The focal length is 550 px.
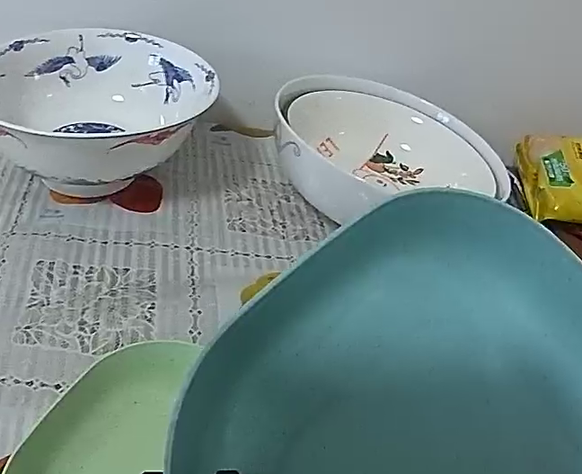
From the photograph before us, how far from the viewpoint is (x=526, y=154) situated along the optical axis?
1.728 feet

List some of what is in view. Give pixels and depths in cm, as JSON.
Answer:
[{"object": "green plate", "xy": [97, 442], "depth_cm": 23.2}, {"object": "blue plate", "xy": [420, 424], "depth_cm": 14.5}]

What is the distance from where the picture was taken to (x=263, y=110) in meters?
0.512

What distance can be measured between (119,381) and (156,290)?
86 millimetres

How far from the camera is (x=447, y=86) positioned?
0.531m

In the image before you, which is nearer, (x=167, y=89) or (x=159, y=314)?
(x=159, y=314)

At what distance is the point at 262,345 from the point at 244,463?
0.095ft

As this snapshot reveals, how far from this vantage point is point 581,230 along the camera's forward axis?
1.671 feet

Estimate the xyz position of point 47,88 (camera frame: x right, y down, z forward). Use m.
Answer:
(-0.190, -0.128, 0.410)

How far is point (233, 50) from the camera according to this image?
0.473 meters

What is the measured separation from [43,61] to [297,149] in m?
0.218

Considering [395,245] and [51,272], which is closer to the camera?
[395,245]

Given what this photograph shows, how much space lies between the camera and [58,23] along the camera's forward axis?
1.382 ft

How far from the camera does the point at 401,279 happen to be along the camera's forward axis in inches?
6.18

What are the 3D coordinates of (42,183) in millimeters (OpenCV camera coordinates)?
(-182, -46, 384)

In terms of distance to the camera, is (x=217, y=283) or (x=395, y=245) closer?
(x=395, y=245)

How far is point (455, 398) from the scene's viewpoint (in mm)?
151

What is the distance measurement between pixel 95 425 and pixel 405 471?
0.523 feet
